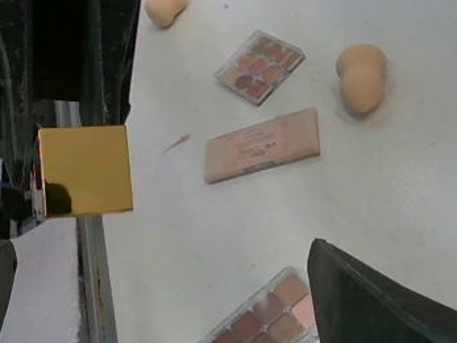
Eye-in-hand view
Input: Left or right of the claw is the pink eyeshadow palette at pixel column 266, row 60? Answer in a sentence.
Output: To line up with the pink eyeshadow palette at pixel column 266, row 60, the gripper must shift right.
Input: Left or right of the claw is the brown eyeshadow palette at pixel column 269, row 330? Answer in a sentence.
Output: To line up with the brown eyeshadow palette at pixel column 269, row 330, the gripper must shift right.
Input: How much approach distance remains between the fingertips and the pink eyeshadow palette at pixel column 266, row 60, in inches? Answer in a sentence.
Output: The along-axis distance from the fingertips to the pink eyeshadow palette at pixel column 266, row 60 works out to 13.5 in.
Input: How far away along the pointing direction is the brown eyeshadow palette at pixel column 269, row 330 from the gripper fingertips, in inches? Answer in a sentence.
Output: Ignoring sideways offset, the brown eyeshadow palette at pixel column 269, row 330 is ahead of the fingertips along the approach axis by 2.9 in.
